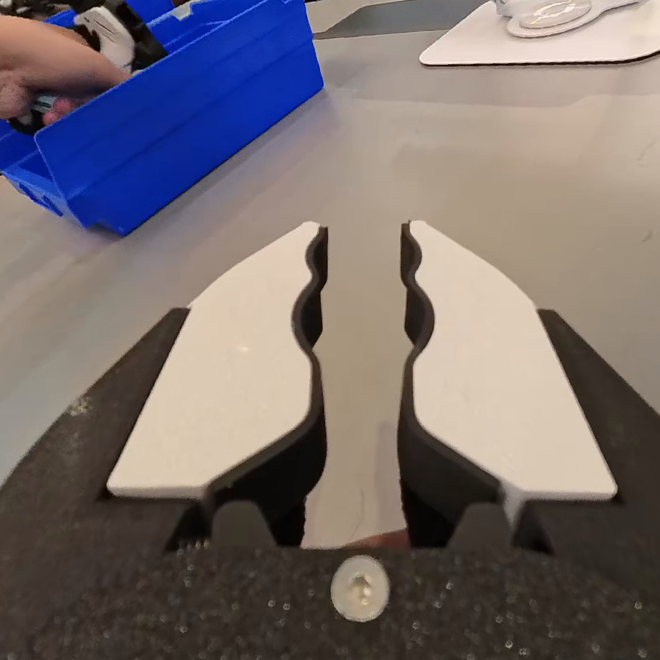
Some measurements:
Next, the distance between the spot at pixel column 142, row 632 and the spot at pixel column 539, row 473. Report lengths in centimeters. 5
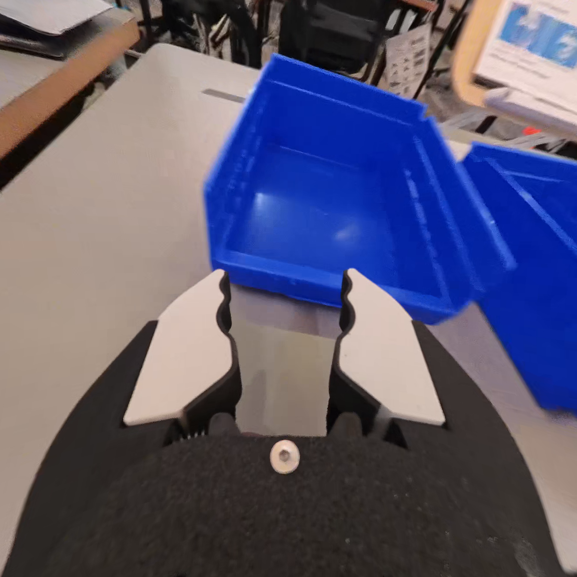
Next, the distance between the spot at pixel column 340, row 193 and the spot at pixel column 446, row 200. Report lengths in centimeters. 14
